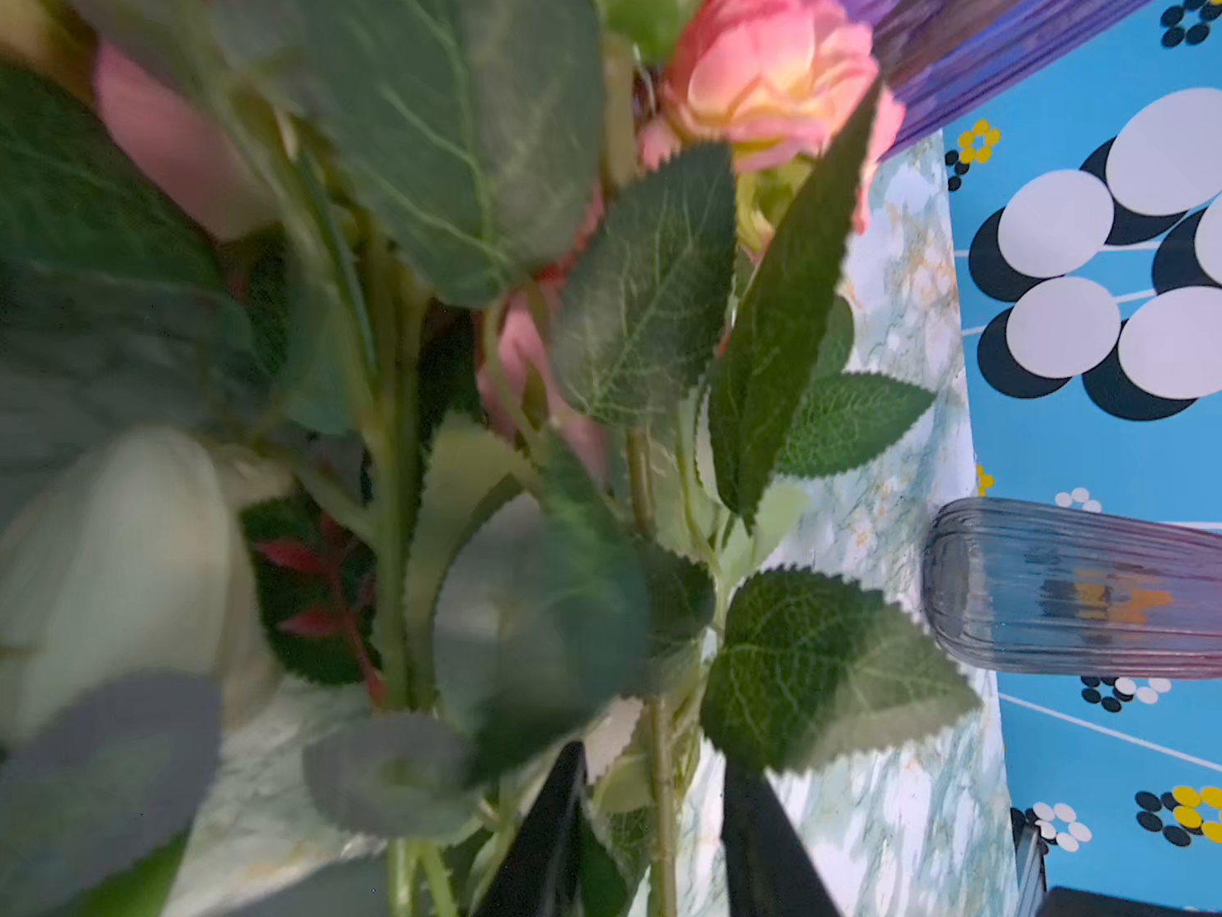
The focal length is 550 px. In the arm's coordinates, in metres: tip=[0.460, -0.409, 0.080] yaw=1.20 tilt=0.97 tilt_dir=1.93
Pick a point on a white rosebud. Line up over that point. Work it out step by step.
White rosebud: pixel (115, 582)
Where the gripper would land: (472, 701)
Error right in the picture: about -0.067 m
Error up in the picture: about 0.033 m
Picture right, in the arm's axes = (cos(yaw), sin(yaw)) = (cos(1.20), sin(1.20)) = (0.362, 0.932)
Picture up, in the arm's axes = (-sin(yaw), cos(yaw)) = (-0.932, 0.362)
Move = error right * picture right + error up * picture up = -0.067 * (0.362, 0.932) + 0.033 * (-0.932, 0.362) = (-0.055, -0.050) m
New position = tip + move = (0.460, -0.409) + (-0.055, -0.050) = (0.405, -0.459) m
Length of the move = sqrt((-0.055)^2 + (-0.050)^2) = 0.074 m
Lined up already (within 0.02 m)? 0.074 >= 0.02, so no
